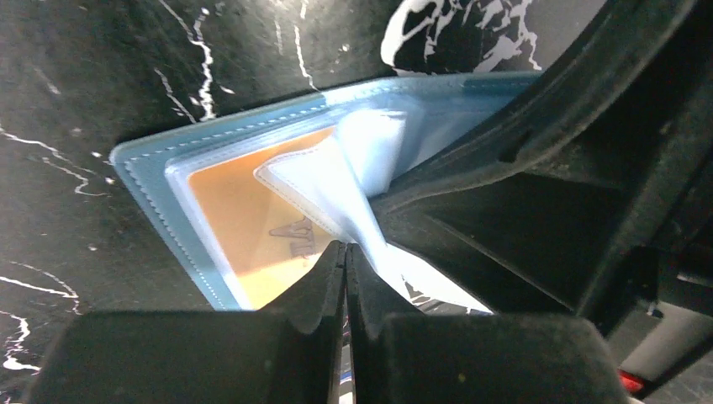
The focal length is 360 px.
Does the spot at column 118, row 231 lie beyond 0.07 metres of the camera? Return a boolean. true
In this picture, how far from the camera is the spot at column 174, row 215? Answer in m. 0.114 metres
distance from camera to the spot at column 361, row 198? Answer in m. 0.127 metres
